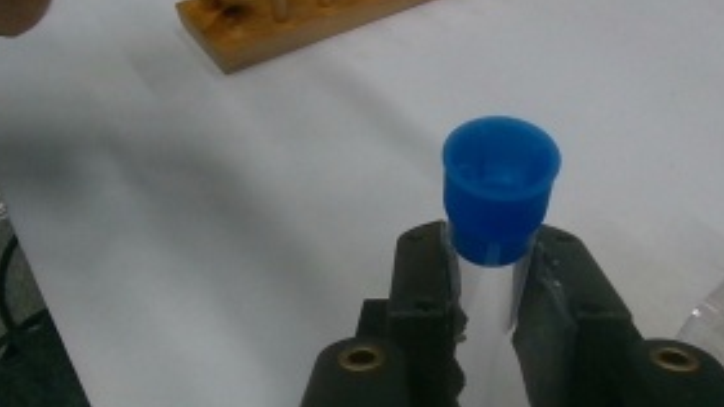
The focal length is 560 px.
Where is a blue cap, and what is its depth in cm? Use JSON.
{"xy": [498, 184], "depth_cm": 6.9}
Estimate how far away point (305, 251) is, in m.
0.24
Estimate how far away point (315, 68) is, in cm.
33.1
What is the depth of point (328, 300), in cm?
23.0
